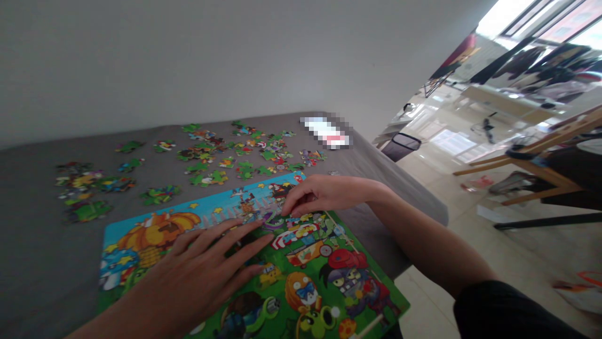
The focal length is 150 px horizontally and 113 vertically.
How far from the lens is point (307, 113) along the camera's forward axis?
45.7cm

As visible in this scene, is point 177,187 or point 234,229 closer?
point 234,229

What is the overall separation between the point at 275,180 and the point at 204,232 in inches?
5.97

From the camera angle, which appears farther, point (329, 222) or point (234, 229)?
point (329, 222)

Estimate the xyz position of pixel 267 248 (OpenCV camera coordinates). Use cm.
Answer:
(-5.4, 14.7, 21.3)

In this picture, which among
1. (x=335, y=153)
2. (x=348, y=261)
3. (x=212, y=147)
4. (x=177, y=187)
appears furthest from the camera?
(x=335, y=153)

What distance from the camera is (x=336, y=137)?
1.264 feet

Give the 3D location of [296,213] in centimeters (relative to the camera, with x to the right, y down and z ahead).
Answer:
(-1.2, 8.3, 21.8)

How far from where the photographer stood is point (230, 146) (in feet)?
1.080

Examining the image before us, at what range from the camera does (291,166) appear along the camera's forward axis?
323 millimetres

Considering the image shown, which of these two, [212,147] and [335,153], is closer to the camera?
[212,147]

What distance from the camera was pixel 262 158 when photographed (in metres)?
0.322

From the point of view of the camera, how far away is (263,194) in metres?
0.266

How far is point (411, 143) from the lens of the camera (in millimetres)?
1257

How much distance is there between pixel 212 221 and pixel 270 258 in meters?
0.109

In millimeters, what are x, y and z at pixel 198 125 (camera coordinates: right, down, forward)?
(-245, -135, 345)

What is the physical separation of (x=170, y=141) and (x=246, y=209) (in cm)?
24.8

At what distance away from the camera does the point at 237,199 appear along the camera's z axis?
0.831ft

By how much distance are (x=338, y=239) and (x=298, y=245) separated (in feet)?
0.206

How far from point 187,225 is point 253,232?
0.309ft

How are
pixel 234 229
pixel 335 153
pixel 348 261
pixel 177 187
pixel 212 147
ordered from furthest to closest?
1. pixel 335 153
2. pixel 212 147
3. pixel 177 187
4. pixel 348 261
5. pixel 234 229

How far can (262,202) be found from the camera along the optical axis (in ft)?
0.842

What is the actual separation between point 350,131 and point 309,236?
0.357m
